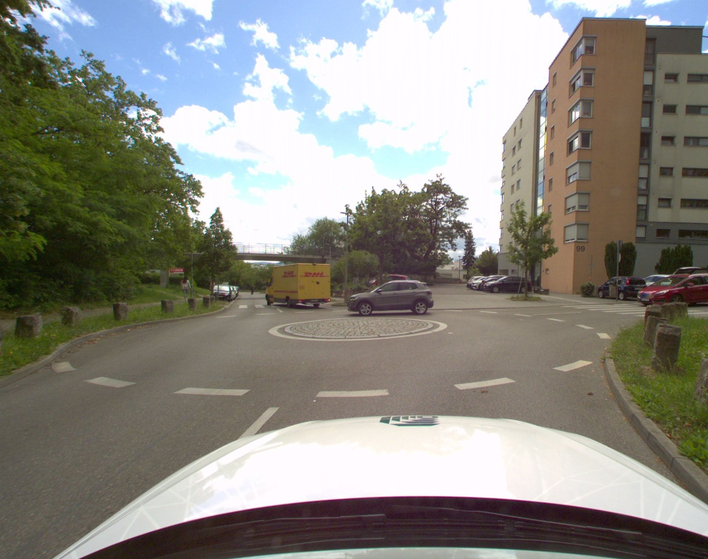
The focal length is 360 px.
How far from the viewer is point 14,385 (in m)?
6.22

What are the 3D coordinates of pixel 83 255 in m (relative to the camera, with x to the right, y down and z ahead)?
(-13.82, -1.24, 20.83)

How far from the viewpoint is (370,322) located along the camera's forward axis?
12.3m

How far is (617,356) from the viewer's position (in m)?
5.60

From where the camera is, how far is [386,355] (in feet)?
23.6

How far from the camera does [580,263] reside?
29.0 meters

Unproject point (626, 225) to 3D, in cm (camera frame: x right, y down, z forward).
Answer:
(2421, -471, 2836)

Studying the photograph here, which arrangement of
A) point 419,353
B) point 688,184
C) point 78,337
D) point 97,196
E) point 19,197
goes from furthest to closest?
point 688,184 > point 97,196 > point 78,337 > point 19,197 > point 419,353

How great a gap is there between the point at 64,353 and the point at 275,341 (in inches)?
170

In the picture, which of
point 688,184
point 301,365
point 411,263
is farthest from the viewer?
point 411,263

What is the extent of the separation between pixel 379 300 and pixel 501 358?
389 inches

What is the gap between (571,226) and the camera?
99.3ft

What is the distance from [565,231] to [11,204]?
35654mm

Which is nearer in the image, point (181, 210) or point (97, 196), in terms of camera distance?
point (97, 196)

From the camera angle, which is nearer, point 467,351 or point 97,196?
point 467,351

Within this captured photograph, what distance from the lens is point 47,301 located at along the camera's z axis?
55.9ft

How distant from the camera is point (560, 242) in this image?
3220 cm

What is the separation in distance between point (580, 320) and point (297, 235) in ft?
164

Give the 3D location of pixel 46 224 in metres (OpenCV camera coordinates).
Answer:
(-10.03, -1.81, 13.48)

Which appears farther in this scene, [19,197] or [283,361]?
[19,197]

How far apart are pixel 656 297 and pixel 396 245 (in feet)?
53.4

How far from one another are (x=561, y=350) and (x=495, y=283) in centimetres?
2598

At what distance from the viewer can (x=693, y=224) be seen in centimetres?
2750
